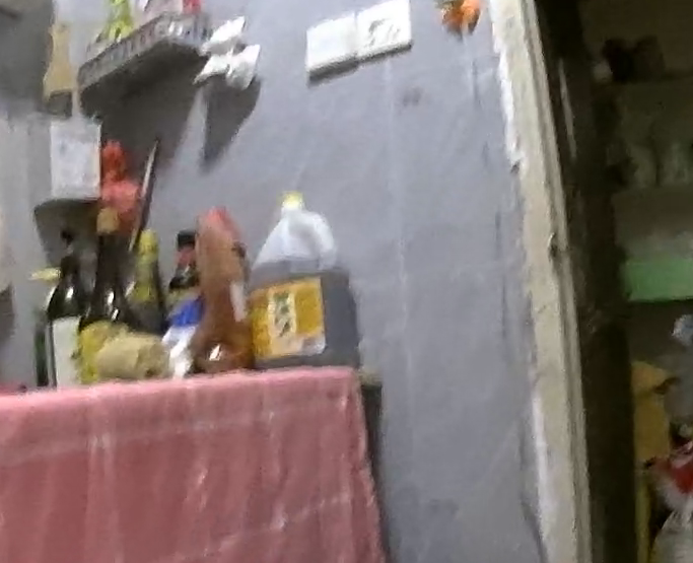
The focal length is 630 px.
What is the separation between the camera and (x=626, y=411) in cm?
140.6

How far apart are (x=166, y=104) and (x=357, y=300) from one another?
1.865ft

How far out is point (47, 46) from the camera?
103.7 centimetres

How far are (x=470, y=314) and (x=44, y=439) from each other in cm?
54.6

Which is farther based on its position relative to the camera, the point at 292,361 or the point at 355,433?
the point at 292,361

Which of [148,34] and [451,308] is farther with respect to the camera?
[148,34]

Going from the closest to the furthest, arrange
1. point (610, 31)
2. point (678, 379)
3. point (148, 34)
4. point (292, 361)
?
point (292, 361) → point (148, 34) → point (678, 379) → point (610, 31)

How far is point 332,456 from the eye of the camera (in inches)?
27.18

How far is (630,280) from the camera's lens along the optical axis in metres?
1.707

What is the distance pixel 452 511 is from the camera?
2.511 feet

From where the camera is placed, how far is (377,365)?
838 mm

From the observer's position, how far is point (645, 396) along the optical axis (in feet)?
4.887

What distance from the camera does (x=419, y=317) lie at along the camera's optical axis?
32.17 inches

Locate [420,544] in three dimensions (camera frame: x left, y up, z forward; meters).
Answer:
(-0.094, -0.350, 0.779)

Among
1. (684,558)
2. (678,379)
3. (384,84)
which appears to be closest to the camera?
(384,84)

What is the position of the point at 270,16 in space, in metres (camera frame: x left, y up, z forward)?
(0.144, 0.461, 1.010)

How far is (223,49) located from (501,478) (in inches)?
31.84

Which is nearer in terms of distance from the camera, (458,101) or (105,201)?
(458,101)

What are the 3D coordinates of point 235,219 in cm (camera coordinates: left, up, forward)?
(17.8, 10.2, 99.2)

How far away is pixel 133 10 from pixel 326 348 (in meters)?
0.793

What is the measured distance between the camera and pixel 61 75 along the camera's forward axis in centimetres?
97.5

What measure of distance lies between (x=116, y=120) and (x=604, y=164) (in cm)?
121.1

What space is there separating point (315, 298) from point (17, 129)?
650 mm
